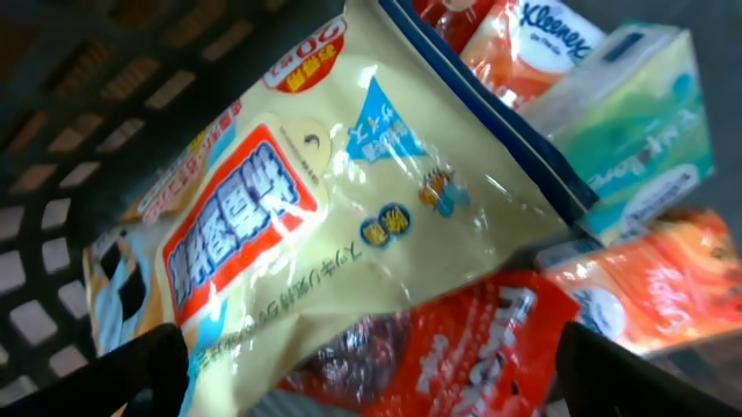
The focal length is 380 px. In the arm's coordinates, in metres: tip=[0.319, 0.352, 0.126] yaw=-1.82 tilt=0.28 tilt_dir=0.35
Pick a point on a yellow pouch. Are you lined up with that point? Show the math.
Yellow pouch: at (348, 209)
Going straight down, the gripper lands at: (386, 283)
Error right in the image ≈ -0.013 m
Error up in the image ≈ 0.024 m
Image right, in the arm's axes = (cos(yaw), sin(yaw)) = (cos(-1.82), sin(-1.82)) = (-0.247, -0.969)
Image up, in the arm's axes = (-sin(yaw), cos(yaw)) = (0.969, -0.247)
Move = error right × image right + error up × image up = -0.013 × (-0.247, -0.969) + 0.024 × (0.969, -0.247) = (0.026, 0.007) m
Target = tip + move = (0.319, 0.352) + (0.026, 0.007) = (0.345, 0.359) m
Distance to move = √(0.026² + 0.007²) = 0.027 m
Lined up (within 0.02 m)? 0.027 ≥ 0.02, so no
